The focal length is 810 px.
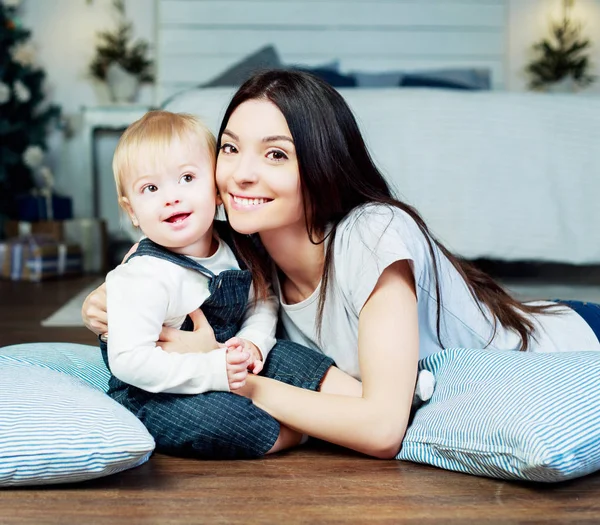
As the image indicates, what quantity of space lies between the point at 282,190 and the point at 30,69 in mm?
4065

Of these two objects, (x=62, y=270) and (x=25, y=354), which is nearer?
(x=25, y=354)

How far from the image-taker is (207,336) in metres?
1.34

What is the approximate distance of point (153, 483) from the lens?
1.17 metres

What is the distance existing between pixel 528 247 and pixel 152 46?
3151mm

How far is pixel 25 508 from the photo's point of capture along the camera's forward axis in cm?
106

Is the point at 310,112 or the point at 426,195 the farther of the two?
the point at 426,195

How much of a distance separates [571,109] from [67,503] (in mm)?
2817

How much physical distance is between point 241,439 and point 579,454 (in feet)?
1.64

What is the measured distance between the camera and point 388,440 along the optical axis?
1.27 meters

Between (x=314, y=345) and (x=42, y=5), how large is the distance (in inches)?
175

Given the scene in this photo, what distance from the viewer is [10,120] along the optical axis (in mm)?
4801

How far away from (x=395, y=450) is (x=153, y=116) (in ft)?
2.22

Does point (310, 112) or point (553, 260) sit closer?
point (310, 112)

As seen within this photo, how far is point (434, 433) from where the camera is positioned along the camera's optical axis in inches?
49.9

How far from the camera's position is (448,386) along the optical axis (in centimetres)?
138

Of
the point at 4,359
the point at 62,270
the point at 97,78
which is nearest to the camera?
the point at 4,359

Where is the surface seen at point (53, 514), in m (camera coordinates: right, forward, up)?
(-0.32, 1.04, -0.32)

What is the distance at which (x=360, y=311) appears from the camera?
1348 millimetres

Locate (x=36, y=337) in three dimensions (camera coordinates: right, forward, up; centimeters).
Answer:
(-79, 244, -23)

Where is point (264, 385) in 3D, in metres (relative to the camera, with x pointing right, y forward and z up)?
(-0.06, 1.33, -0.20)

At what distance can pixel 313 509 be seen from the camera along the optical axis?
3.47ft

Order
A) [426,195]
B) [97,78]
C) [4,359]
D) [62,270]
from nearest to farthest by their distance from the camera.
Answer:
1. [4,359]
2. [426,195]
3. [62,270]
4. [97,78]
